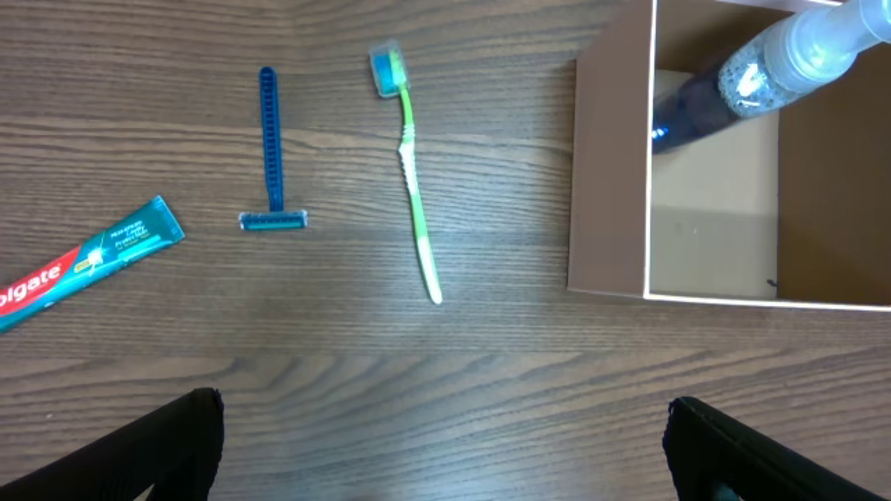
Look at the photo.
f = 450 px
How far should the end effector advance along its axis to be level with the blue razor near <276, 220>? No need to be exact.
21 centimeters

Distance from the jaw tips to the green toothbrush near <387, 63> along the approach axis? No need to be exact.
28 centimeters

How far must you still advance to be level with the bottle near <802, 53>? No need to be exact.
19 centimeters

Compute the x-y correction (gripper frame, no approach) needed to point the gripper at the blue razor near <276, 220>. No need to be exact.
12 centimeters left; 4 centimeters down

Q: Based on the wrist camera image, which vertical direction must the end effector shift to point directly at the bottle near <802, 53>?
up

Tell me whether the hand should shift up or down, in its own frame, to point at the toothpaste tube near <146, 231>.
down

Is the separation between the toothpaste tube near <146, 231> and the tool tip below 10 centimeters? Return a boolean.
false

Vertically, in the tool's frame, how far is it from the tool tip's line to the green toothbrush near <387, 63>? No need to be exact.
5 centimeters up

